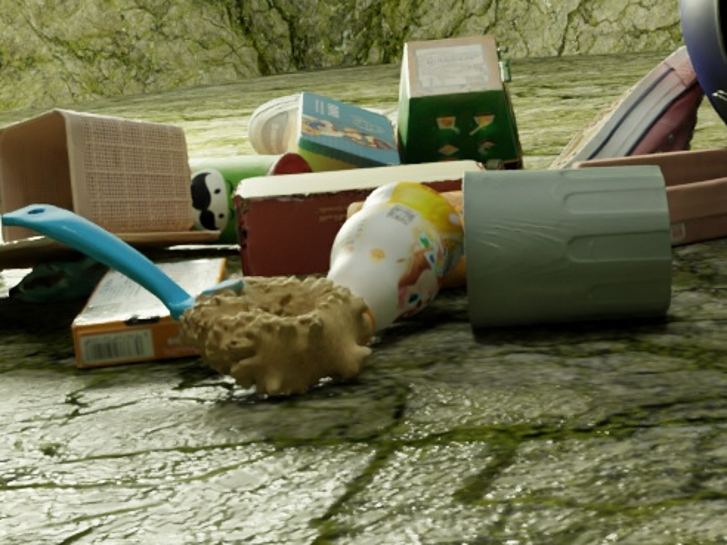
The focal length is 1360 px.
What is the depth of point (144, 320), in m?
0.773
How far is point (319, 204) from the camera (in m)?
0.854
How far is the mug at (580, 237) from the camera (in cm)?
72.9
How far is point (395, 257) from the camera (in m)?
0.702
